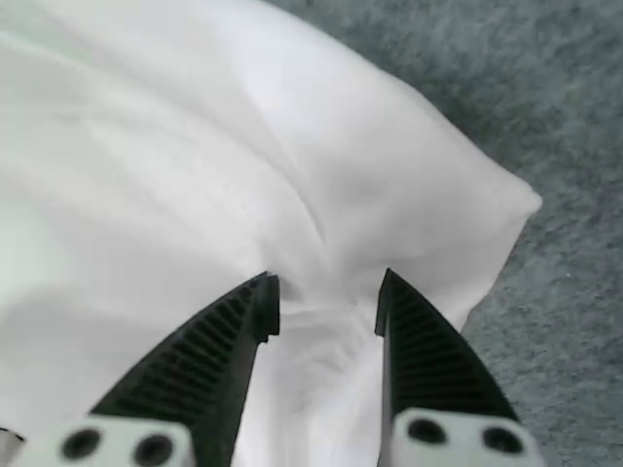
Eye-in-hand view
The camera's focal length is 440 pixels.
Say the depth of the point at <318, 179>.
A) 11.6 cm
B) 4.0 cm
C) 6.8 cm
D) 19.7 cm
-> A)
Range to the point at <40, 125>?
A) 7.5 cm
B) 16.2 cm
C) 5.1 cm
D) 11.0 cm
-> D)
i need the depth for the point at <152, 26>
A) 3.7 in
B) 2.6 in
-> A)
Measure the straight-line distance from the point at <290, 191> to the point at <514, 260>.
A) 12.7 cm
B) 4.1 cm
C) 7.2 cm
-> C)
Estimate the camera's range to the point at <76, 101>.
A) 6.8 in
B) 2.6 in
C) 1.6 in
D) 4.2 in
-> D)
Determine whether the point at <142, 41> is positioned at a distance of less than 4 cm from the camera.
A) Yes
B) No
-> B)
